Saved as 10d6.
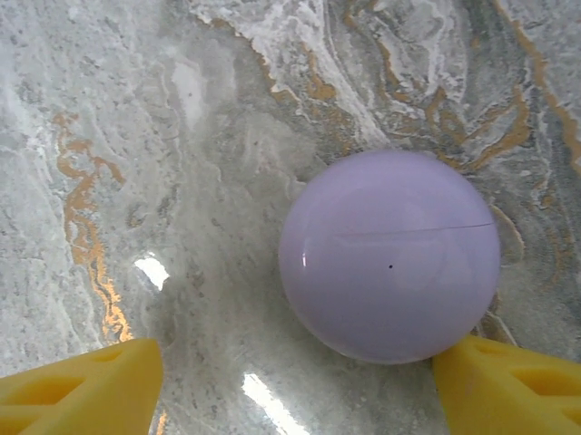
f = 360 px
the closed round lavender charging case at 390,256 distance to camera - 3.4 inches
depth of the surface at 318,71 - 3.6 inches
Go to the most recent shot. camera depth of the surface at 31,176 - 4.1 inches
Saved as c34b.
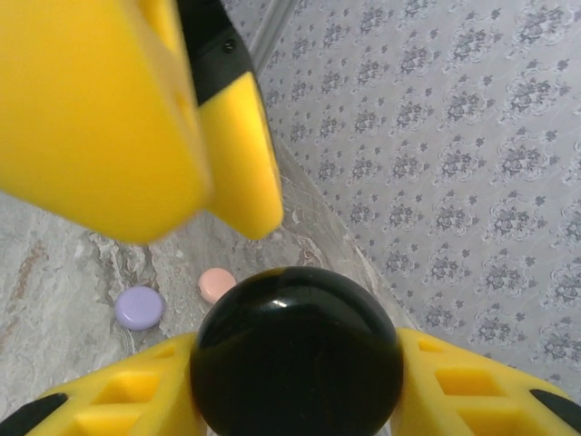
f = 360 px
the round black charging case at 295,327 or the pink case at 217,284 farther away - The pink case
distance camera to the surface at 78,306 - 14.5 inches
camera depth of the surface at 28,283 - 14.1 inches
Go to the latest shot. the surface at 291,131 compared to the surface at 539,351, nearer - The surface at 539,351
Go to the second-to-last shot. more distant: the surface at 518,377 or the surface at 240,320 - The surface at 240,320
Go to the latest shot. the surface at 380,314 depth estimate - 3.1 inches
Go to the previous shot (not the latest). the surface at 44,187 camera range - 4.1 inches
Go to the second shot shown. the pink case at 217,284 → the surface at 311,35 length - 21.6 inches
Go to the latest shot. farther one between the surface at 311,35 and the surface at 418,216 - The surface at 311,35
